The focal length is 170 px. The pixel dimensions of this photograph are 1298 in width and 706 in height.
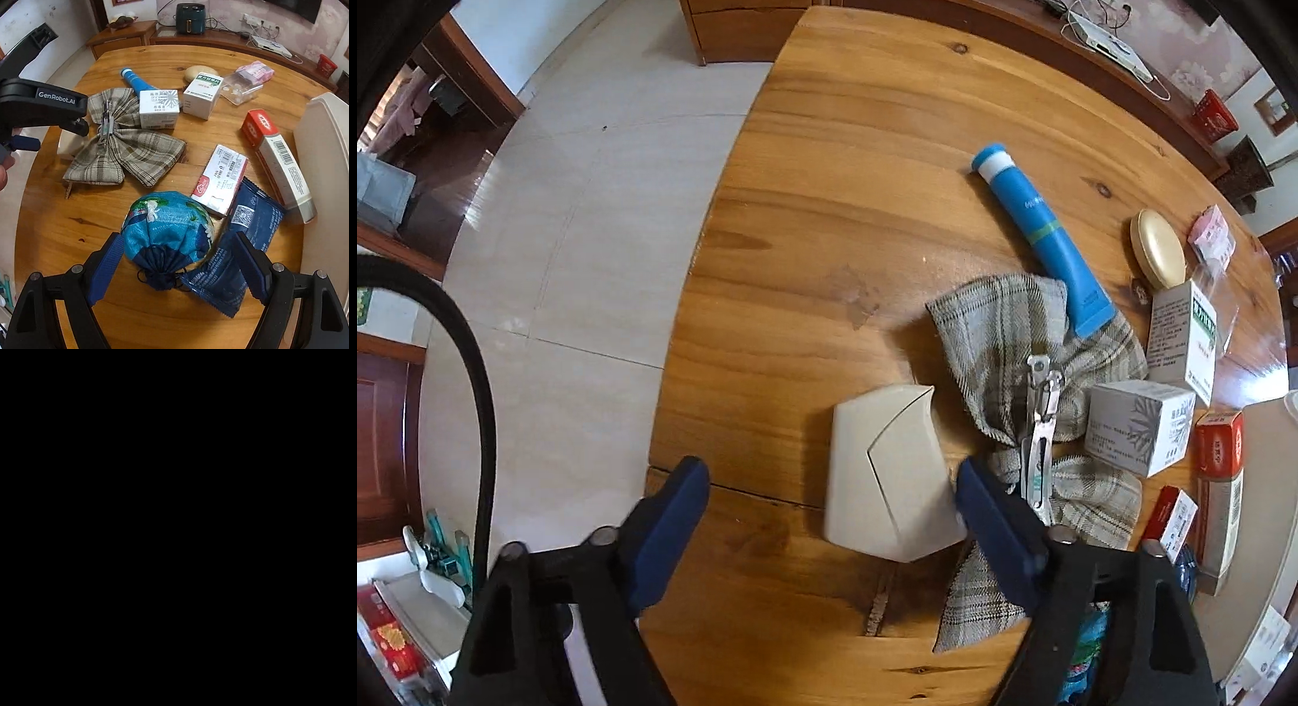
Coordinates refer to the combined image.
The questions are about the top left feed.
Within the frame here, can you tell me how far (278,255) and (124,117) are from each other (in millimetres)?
243

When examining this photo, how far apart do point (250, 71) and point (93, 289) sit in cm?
34.0

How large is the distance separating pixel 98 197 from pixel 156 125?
0.10m

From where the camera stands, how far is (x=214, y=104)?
20.0 centimetres

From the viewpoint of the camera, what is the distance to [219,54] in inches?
11.33

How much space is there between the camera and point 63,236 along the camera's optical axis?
15.2 cm

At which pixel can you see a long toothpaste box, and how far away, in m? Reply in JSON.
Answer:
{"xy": [280, 161], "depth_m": 0.142}

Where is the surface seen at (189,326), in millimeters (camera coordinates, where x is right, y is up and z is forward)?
(14, -149, 112)

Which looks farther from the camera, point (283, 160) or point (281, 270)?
point (283, 160)

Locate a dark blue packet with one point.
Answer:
[248, 236]

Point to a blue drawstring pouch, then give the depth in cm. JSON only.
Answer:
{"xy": [168, 223], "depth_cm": 12.0}

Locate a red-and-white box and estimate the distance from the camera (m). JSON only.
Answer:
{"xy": [218, 180], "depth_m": 0.156}

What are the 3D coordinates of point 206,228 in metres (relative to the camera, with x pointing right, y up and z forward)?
(0.026, -0.043, 0.126)

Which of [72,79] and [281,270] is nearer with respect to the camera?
[281,270]

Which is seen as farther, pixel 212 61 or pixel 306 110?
pixel 212 61

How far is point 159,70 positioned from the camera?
0.26 m

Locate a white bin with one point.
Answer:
[337,166]

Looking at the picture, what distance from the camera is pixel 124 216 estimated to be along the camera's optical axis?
0.16 m

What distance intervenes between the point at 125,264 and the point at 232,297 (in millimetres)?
105

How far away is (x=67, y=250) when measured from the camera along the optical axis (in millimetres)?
146

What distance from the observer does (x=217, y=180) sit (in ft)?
0.51

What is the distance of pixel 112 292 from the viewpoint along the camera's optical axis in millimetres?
129
